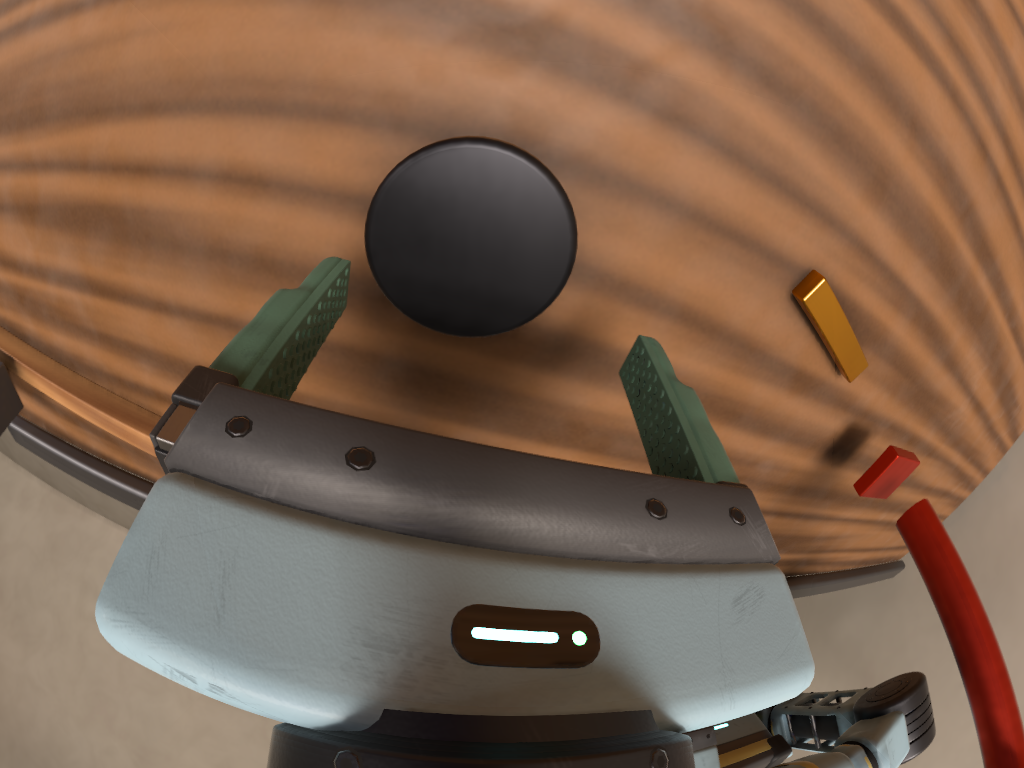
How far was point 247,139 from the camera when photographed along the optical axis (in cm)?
15.0

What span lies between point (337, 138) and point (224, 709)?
349.5 centimetres

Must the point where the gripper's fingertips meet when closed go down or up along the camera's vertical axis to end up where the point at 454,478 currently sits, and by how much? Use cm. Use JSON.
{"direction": "down", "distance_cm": 3.9}

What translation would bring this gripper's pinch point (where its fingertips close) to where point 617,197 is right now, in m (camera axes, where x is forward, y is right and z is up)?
(0.028, 0.057, 0.065)

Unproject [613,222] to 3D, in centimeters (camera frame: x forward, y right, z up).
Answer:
(18.7, 5.0, 7.9)

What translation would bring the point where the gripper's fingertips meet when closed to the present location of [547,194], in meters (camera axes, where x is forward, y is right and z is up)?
(-0.004, 0.020, 0.048)

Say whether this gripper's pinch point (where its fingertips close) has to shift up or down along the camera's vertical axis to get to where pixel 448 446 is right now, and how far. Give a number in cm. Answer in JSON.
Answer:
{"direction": "down", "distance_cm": 3.5}

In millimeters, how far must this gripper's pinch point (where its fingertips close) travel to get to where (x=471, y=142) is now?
67

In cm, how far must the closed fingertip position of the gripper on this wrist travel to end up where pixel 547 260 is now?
3.6

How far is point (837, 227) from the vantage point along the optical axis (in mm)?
178

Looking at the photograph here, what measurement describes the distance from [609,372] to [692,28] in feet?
0.64

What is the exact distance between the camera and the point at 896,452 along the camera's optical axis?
0.721 ft

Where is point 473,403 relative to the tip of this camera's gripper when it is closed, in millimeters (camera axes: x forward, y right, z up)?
(107, -18, -37)

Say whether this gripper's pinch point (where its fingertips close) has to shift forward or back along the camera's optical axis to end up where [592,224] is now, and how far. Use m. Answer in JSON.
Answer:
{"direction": "forward", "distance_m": 0.037}

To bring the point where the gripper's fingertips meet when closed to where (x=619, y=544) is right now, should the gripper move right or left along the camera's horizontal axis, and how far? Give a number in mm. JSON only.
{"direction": "right", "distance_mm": 23}

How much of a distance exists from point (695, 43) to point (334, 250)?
0.20m

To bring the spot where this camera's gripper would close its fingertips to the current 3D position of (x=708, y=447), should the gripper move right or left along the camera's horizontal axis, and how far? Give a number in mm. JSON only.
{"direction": "right", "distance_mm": 63}

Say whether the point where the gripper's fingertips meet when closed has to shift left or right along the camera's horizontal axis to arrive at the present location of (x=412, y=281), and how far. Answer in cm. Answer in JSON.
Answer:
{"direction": "left", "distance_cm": 3.6}

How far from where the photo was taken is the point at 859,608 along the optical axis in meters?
0.68

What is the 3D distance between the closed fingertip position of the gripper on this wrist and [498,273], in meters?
0.03
